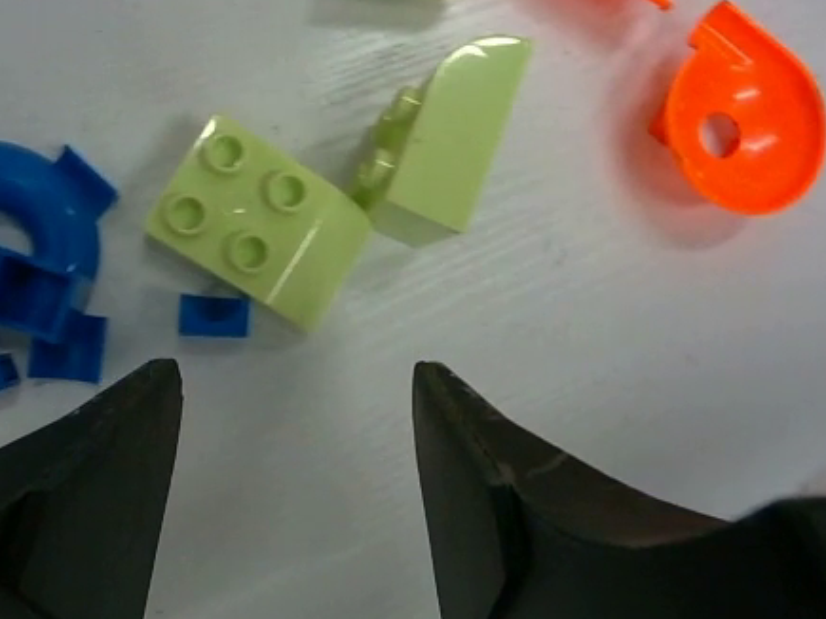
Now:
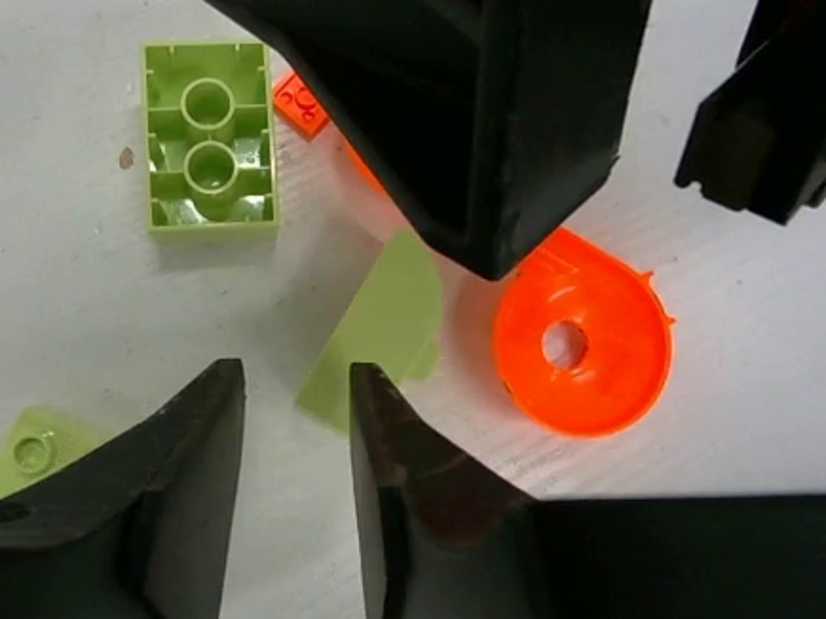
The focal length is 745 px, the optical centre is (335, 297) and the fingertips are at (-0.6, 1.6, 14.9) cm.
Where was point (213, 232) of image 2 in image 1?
out of view
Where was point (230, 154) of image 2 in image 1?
out of view
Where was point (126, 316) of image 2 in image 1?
[302, 49]
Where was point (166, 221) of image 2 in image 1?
out of view
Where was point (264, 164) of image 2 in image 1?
out of view
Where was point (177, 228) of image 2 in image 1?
out of view
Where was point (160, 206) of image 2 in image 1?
out of view
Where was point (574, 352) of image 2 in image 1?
[733, 139]
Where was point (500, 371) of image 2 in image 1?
[671, 139]
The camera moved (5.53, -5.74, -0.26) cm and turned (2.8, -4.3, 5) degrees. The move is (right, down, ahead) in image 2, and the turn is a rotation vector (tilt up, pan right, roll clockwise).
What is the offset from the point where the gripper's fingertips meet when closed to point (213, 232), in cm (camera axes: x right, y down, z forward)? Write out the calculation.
Same point in image 1: out of view, so can't triangulate
Depth ~ 17.9 cm
Right of the camera = (x - centre x) * depth / focal length = (213 - 335) * 17.9 / 745 = -2.9 cm
Down from the camera = (y - centre y) * depth / focal length = (232 - 297) * 17.9 / 745 = -1.6 cm
From the fingertips = (right, down, depth) - fingertips = (-2.9, -1.6, 17.9) - (-0.6, 1.6, 14.9) = (-2.3, -3.2, 3.0) cm
If I closed now, would that point be between the fingertips? no
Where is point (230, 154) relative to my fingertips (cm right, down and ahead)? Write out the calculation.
Same point in image 1: out of view, so can't triangulate
Depth ~ 18.0 cm
Right of the camera = (x - centre x) * depth / focal length = (230 - 335) * 18.0 / 745 = -2.5 cm
Down from the camera = (y - centre y) * depth / focal length = (154 - 297) * 18.0 / 745 = -3.5 cm
From the fingertips = (right, down, depth) - fingertips = (-2.5, -3.5, 18.0) - (-0.6, 1.6, 14.9) = (-1.9, -5.1, 3.1) cm
If I closed now, would that point be between the fingertips? no
